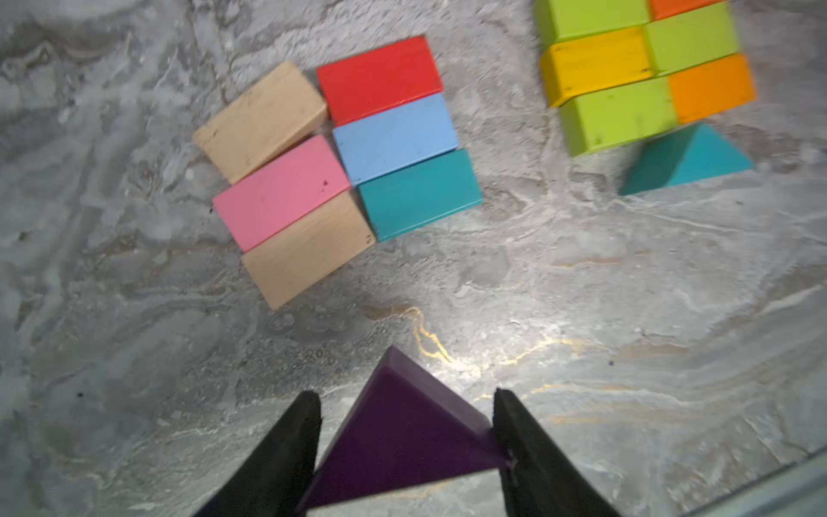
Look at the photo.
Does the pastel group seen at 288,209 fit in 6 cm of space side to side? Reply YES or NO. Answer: NO.
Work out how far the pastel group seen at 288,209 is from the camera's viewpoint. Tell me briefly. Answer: From the viewpoint of this photo, the pastel group seen at 288,209 is 14.3 cm away.
